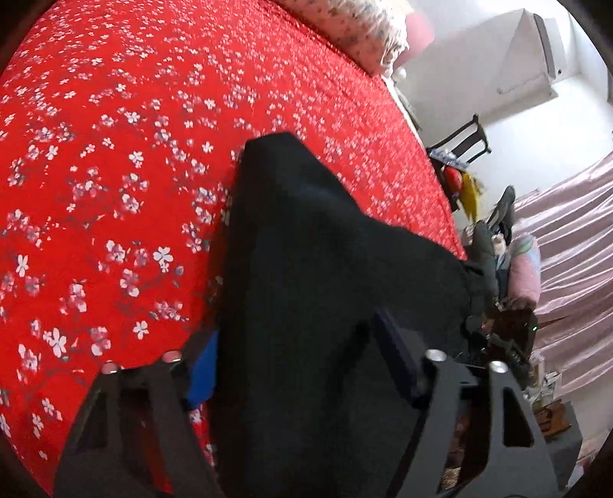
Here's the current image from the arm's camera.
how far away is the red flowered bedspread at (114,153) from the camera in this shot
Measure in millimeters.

95 millimetres

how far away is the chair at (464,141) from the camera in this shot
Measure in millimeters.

1524 millimetres

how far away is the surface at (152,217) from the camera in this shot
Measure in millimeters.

106 millimetres

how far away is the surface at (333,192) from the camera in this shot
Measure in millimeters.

164 millimetres

